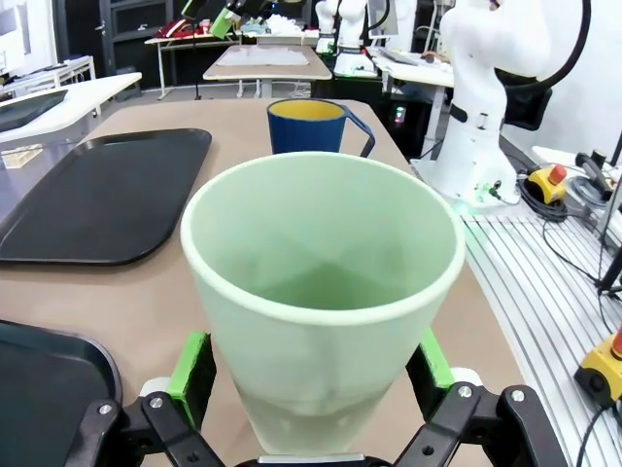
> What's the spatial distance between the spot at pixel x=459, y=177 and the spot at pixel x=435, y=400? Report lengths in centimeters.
Just about 64.8 cm.
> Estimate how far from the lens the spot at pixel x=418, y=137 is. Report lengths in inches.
I'd say 106.5 in.
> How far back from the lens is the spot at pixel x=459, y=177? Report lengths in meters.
Close to 0.665 m.
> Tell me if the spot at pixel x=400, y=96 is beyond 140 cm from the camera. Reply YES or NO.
YES.
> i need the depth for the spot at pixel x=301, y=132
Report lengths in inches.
It's 12.2 in away.
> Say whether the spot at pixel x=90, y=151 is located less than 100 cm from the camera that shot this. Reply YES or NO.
YES.
